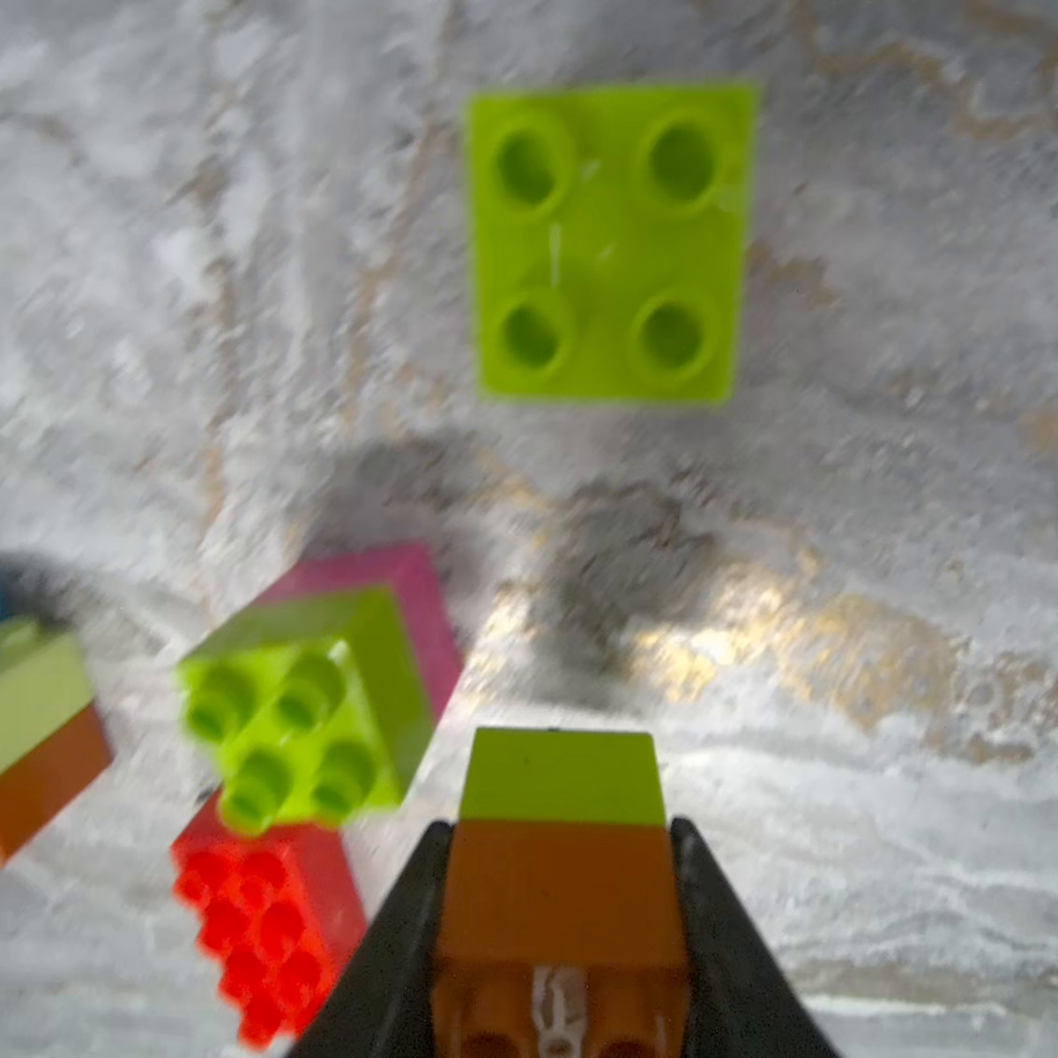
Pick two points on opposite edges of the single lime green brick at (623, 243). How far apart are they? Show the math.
Real span ≈ 3.1 cm
Edges: (470, 243), (745, 243)
Span in pixels = 745 - 470 = 275 px
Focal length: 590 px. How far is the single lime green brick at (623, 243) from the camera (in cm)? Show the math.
Depth = focal length × real span / span in pixels = 590 × 3.1 / 275 = 6.7 cm
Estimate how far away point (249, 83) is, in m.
0.101
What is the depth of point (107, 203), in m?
0.110
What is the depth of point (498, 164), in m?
0.064
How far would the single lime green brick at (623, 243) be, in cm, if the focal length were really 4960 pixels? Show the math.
Depth = focal length × real span / span in pixels = 4960 × 3.1 / 275 = 55.9 cm
